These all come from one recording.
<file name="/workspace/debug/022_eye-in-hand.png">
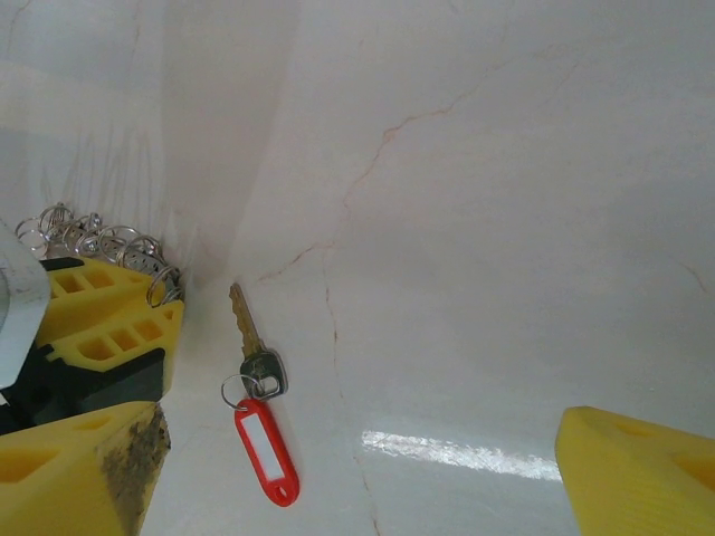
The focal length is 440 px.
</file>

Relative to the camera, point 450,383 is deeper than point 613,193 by 1.2 in.
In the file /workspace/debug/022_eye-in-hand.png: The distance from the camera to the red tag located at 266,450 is 7.5 in.
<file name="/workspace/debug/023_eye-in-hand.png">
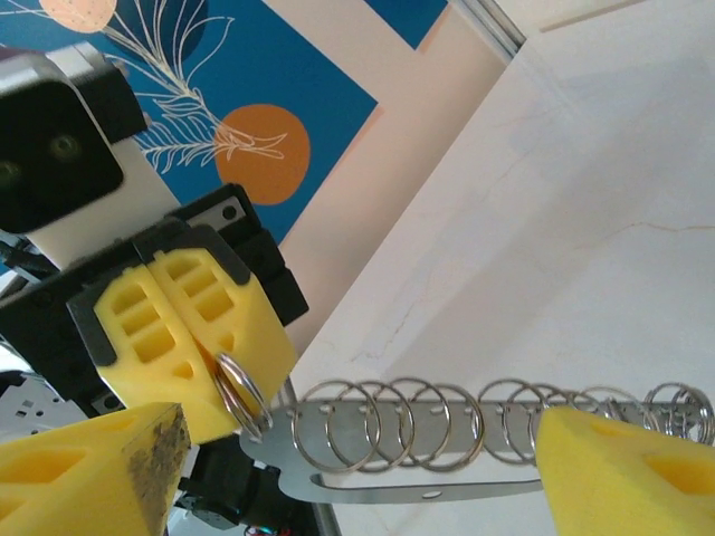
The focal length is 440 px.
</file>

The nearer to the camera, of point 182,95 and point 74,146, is point 74,146.
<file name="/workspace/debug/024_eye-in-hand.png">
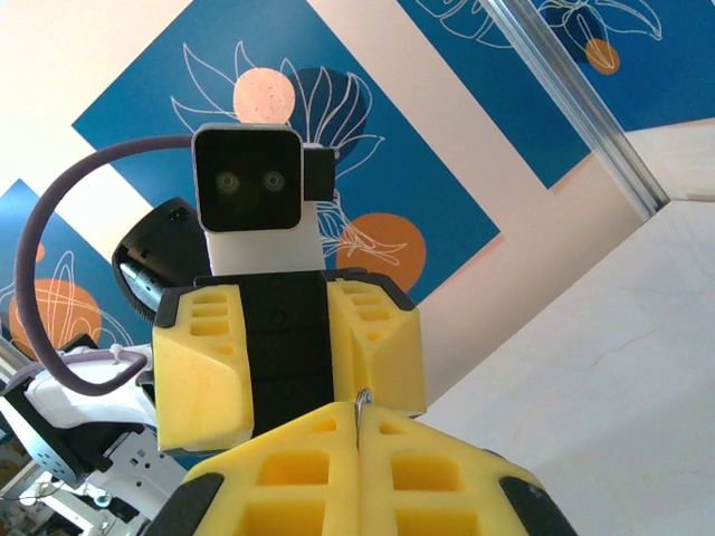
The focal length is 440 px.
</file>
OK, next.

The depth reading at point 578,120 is 28.9 in.
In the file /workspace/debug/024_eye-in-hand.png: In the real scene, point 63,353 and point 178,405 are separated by 15.4 in, point to point.
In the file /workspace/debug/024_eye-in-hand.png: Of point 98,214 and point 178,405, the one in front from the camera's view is point 178,405.
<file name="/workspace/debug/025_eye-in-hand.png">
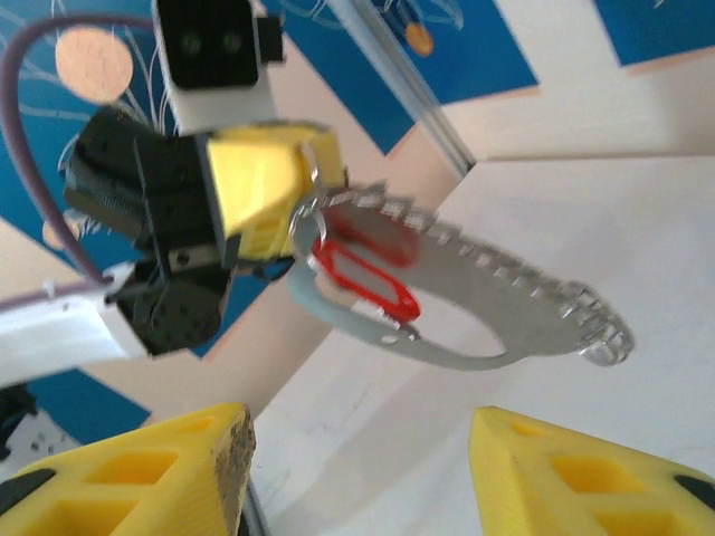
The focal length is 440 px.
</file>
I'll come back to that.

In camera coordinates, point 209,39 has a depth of 7.7 in.
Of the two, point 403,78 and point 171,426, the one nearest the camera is point 171,426.
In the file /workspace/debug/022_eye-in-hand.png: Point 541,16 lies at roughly 4.7 in from the camera.
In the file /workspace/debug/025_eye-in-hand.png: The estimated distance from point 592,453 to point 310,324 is 32.1 in.
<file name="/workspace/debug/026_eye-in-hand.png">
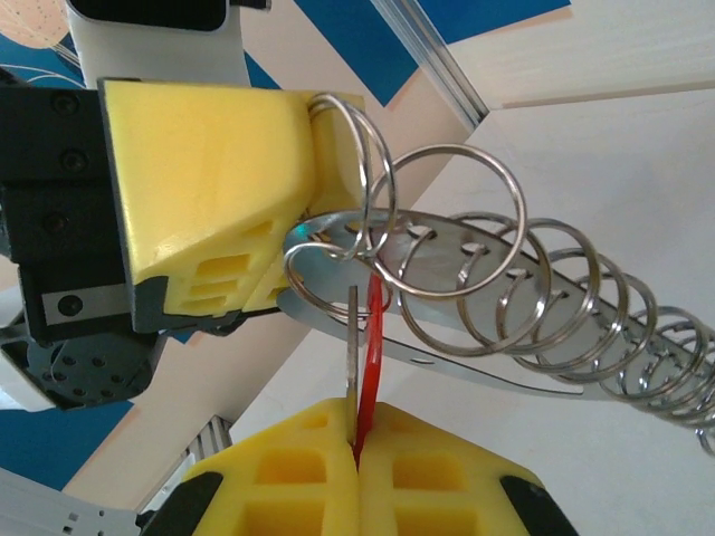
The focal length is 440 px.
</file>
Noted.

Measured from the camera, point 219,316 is 4.1 in away.
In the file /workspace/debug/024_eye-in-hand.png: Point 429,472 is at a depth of 2.8 in.
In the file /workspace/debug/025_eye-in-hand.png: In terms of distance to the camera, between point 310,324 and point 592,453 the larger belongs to point 310,324.
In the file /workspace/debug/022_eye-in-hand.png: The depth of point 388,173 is 5.9 in.
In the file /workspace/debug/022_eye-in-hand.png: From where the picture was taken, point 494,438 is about 5.4 in away.
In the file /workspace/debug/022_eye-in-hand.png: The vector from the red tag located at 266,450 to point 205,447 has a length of 1.9 in.
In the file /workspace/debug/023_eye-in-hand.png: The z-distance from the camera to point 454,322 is 19.5 in.
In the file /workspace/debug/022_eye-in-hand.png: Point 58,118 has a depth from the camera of 11.0 in.
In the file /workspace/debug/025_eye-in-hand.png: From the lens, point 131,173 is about 10.0 in away.
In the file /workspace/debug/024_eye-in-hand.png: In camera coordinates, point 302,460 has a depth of 2.8 in.
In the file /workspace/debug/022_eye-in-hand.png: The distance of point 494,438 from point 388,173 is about 3.6 in.
